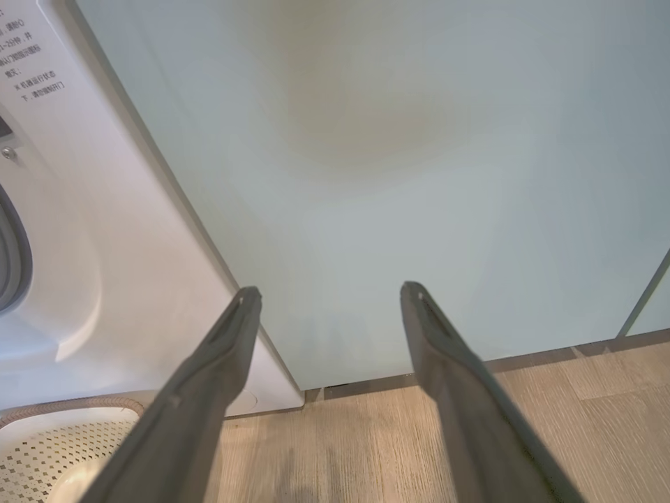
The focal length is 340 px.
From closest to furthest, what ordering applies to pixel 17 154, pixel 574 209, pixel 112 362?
1. pixel 17 154
2. pixel 574 209
3. pixel 112 362

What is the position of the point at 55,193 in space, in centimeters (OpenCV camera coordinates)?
(-21.2, -4.4, 25.1)

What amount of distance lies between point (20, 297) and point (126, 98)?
27.3 cm

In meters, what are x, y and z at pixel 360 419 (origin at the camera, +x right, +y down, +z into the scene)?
(0.037, 0.244, 0.496)

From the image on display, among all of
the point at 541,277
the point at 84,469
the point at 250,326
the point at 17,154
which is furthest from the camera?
the point at 84,469

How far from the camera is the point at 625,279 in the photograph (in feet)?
1.144

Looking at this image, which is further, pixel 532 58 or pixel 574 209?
pixel 574 209

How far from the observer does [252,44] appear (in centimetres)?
18.3

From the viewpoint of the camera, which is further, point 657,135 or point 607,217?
point 607,217

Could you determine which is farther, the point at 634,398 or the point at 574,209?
the point at 634,398

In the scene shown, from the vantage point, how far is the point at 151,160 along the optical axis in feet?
0.736

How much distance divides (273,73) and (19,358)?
45.8 centimetres

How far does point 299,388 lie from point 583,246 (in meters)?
0.377

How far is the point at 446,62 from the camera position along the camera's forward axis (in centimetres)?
19.6

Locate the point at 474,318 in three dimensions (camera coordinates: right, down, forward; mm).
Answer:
(151, 73, 372)

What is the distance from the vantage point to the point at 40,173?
0.240m

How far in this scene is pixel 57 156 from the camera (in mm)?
216

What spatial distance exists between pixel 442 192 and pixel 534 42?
106mm

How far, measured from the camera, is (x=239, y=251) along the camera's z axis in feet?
0.924

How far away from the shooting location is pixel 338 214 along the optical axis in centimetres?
26.3

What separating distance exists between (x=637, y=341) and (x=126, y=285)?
0.676m

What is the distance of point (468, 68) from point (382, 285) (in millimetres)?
190

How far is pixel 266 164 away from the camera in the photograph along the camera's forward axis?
23.1cm
